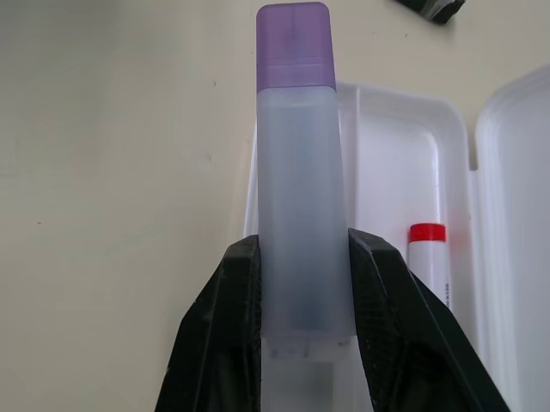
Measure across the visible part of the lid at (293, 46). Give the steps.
Actual size ≈ 2.2 cm
Edges: (257, 48), (331, 45)
Apparent size = √((331 - 257)² + (48 - 45)²) = 74 px
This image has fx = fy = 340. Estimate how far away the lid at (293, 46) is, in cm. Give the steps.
Distance from the camera = focal length · actual size / apparent size = 340 · 2.2 / 74 = 10.1 cm
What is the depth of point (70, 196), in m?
0.132
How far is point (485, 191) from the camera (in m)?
0.146
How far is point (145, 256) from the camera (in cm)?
13.3
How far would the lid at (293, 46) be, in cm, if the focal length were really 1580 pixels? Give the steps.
Distance from the camera = focal length · actual size / apparent size = 1580 · 2.2 / 74 = 47.0 cm
